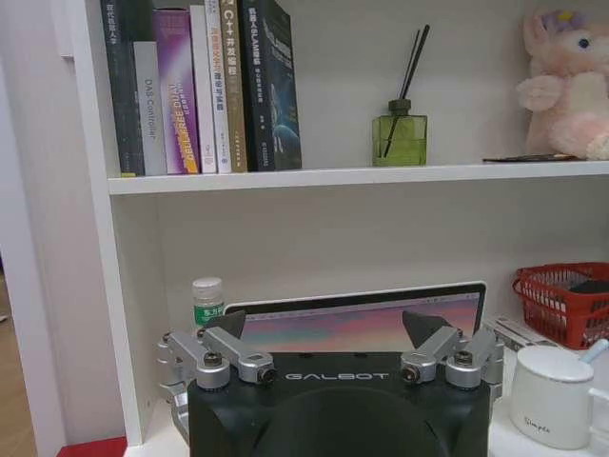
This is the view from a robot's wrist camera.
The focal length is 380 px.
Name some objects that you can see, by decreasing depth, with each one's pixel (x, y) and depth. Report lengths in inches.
- green glass reed diffuser: [400, 138]; 26.7 in
- red plastic basket: [575, 321]; 26.3 in
- pink plush toy: [567, 94]; 25.7 in
- book: [275, 131]; 20.3 in
- white capped bottle: [206, 292]; 19.3 in
- book: [146, 57]; 18.6 in
- book: [199, 34]; 18.3 in
- book: [214, 64]; 18.3 in
- book: [171, 26]; 18.2 in
- book: [230, 32]; 17.7 in
- white mug: [554, 394]; 17.7 in
- book: [119, 49]; 17.5 in
- laptop: [369, 322]; 16.6 in

